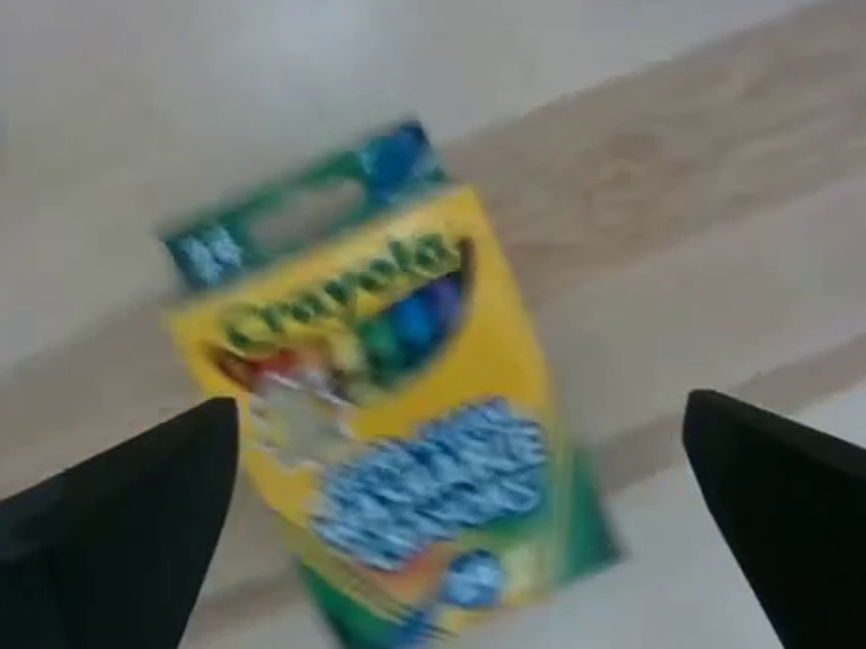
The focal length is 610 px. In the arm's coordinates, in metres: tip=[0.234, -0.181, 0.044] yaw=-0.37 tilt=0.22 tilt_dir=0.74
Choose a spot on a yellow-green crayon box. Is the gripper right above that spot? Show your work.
Yellow-green crayon box: pixel (391, 385)
Where the gripper would land: (438, 380)
Gap right in the picture: about -0.011 m
Gap up in the picture: about -0.001 m
Picture right, in the arm's axes = (cos(yaw), sin(yaw)) = (cos(-0.37), sin(-0.37)) = (0.932, -0.362)
Picture up, in the arm's axes = (-sin(yaw), cos(yaw)) = (0.362, 0.932)
Move = gap right * picture right + gap up * picture up = -0.011 * (0.932, -0.362) + (-0.001) * (0.362, 0.932) = (-0.011, 0.003) m
Goal = tip + move = (0.234, -0.181) + (-0.011, 0.003) = (0.223, -0.178) m
Length of the move = sqrt((-0.011)^2 + 0.003^2) = 0.011 m
Lined up (within 0.02 m)? 0.011 < 0.02, so yes
